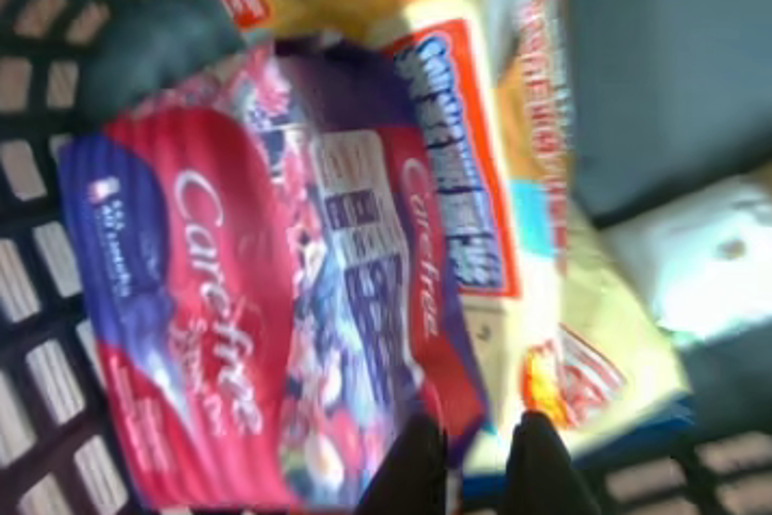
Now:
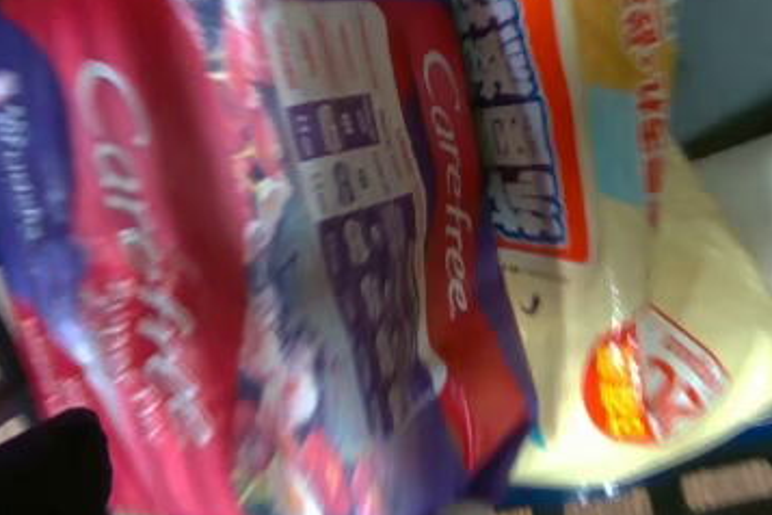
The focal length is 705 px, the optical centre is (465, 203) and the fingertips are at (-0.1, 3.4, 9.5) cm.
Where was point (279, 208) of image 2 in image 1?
[319, 261]
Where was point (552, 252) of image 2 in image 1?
[495, 293]
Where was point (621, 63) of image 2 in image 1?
[533, 164]
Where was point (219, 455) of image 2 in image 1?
[269, 437]
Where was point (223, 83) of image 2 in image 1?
[282, 184]
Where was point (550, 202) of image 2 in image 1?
[493, 258]
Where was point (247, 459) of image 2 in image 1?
[290, 438]
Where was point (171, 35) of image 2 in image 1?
[247, 155]
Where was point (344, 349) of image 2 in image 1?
[360, 350]
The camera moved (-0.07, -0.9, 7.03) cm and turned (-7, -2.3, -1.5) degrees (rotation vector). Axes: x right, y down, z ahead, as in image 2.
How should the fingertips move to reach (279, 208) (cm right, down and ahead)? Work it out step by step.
In image 1: (319, 261)
Lens distortion: small
Without the rotation = (319, 261) rotated by (7, 2.3, 1.5) degrees = (348, 171)
Parallax in x = 348 − 279 = 69 px
Pixels from centre = 348 − 465 = -117 px
Depth = (focal length × move right − pixels from centre × move ahead) ÷ parallax = (705 × (-0.07) − (-117) × 7.03) ÷ 69 = (-49.35 − (-822.51)) ÷ 69 = 773.16 ÷ 69 = 11.2 cm
Right of the camera = (x − centre x) × depth ÷ focal length = (279 − 465) × 11.2 ÷ 705 = -3.0 cm
Down from the camera = (y − centre y) × depth ÷ focal length = (208 − 203) × 11.2 ÷ 705 = 0.1 cm
Offset = (right, down, depth) − fingertips = (-3.0, 0.1, 11.2) − (-0.1, 3.4, 9.5) = (-2.9, -3.3, 1.7) cm
Would the fingertips close on that exact spot? no
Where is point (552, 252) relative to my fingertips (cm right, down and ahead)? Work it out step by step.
In image 1: (495, 293)
Lens distortion: small
Without the rotation = (495, 293) rotated by (7, 2.3, 1.5) degrees = (522, 208)
Parallax in y = 208 − 252 = -44 px
Pixels from centre = 208 − 203 = 5 px
Depth = (focal length × move down − pixels from centre × move ahead) ÷ parallax = (705 × (-0.9) − 5 × 7.03) ÷ (-44) = (-634.5 − 35.15) ÷ (-44) = -669.65 ÷ (-44) = 15.2 cm
Right of the camera = (x − centre x) × depth ÷ focal length = (552 − 465) × 15.2 ÷ 705 = 1.9 cm
Down from the camera = (y − centre y) × depth ÷ focal length = (252 − 203) × 15.2 ÷ 705 = 1.1 cm
Offset = (right, down, depth) − fingertips = (1.9, 1.1, 15.2) − (-0.1, 3.4, 9.5) = (2.0, -2.3, 5.7) cm
Would the fingertips close on that exact spot? no
